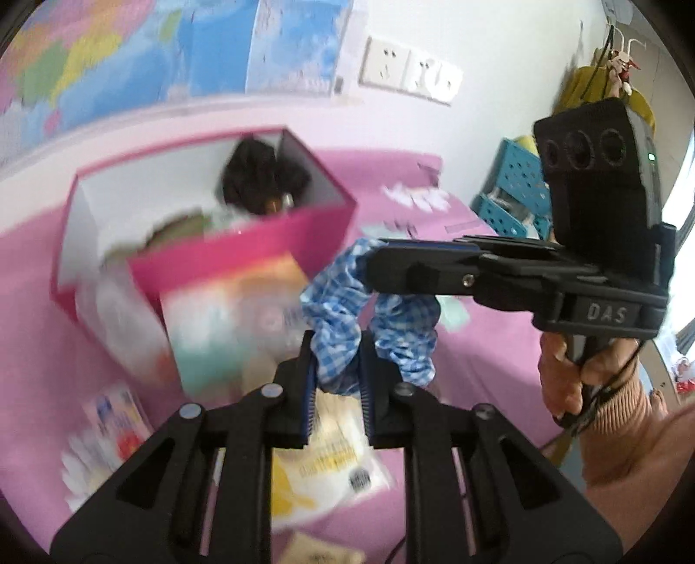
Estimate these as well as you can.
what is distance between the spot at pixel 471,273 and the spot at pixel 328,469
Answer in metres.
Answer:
Approximately 0.161 meters.
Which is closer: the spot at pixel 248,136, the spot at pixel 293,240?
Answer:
The spot at pixel 293,240 is closest.
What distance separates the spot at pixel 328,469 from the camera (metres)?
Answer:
0.150 meters or so.
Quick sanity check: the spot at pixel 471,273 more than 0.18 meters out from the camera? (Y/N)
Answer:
N
